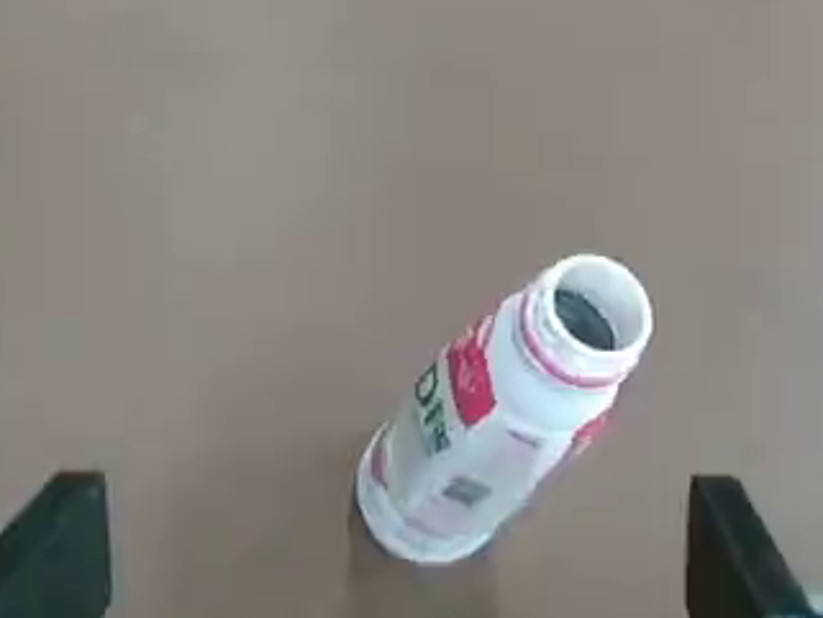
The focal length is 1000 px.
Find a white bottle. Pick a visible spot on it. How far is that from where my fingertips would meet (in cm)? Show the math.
Where the fingertips would meet: at (405, 491), depth ~ 15.6 cm
White bottle: at (519, 396), depth ~ 31.4 cm
Forward = object depth - fingertip depth = 31.4 - 15.6 = 15.8 cm
Right of the fingertips ~ 2.7 cm
Down from the fingertips ~ 2.1 cm
Total distance = sqrt(forward**2 + right**2 + down**2) = sqrt(15.8**2 + 2.7**2 + 2.1**2) = 16.2 cm
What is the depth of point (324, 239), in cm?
51.2
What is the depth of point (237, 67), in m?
0.556
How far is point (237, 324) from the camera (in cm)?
47.3
